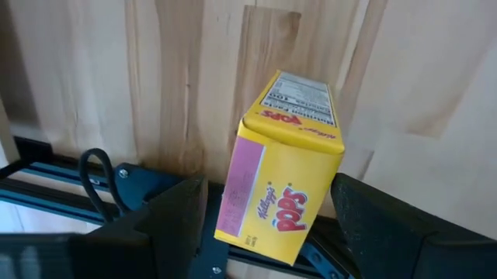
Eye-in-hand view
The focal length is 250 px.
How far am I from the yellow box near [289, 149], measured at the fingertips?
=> 0.018 metres.
